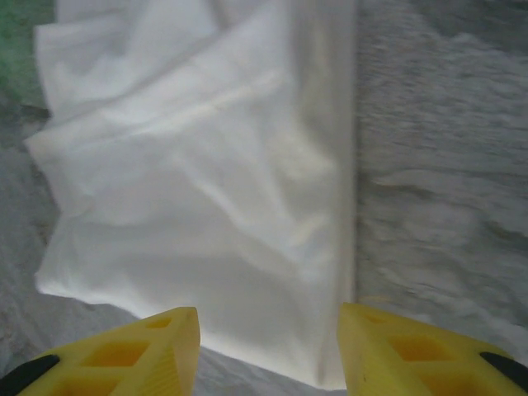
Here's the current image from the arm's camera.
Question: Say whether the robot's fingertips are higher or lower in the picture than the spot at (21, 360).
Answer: higher

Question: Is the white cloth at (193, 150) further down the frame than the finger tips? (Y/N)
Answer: N

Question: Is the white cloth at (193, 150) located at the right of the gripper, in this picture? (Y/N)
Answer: N

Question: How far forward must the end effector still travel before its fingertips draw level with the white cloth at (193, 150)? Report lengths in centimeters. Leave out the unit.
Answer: 8.8

